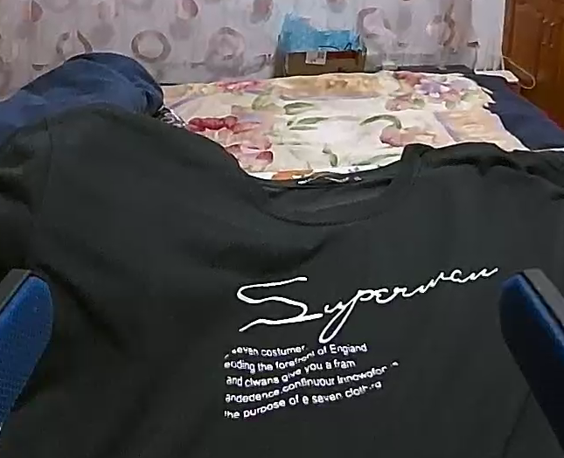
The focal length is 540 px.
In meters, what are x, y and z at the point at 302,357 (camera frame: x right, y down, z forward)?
(0.011, 0.069, 0.285)

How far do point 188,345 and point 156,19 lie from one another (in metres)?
1.911

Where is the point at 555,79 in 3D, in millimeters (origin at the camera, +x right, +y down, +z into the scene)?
(1045, -527, 1819)

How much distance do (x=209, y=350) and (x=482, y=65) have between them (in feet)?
7.290

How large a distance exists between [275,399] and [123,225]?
0.417 feet

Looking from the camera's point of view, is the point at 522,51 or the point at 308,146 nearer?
the point at 308,146

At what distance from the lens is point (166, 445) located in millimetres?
238

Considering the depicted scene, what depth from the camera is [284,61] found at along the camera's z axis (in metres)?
1.954

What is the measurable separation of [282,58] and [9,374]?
1.995 meters

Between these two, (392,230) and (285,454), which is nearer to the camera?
(285,454)

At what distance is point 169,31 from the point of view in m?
1.964

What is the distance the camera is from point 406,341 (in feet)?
0.973

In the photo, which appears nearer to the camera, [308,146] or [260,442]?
[260,442]

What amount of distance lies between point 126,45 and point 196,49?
279 mm

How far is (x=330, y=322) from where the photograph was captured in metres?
0.307

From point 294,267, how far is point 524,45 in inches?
80.63

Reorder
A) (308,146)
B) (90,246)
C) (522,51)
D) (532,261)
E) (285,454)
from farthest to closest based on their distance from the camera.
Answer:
(522,51)
(308,146)
(532,261)
(90,246)
(285,454)

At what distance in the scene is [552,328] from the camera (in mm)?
93

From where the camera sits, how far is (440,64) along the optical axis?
6.946 ft

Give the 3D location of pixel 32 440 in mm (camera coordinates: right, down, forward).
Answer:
(-118, 107, 230)

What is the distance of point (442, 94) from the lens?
4.498 feet

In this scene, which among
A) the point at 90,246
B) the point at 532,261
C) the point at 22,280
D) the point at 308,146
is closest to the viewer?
the point at 22,280

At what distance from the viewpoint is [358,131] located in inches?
46.58
